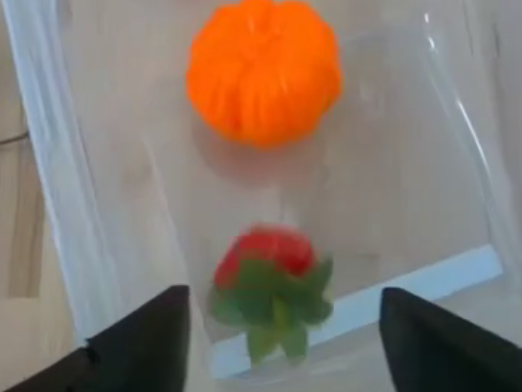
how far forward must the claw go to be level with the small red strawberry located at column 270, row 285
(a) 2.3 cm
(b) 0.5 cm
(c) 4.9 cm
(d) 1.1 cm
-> (a)
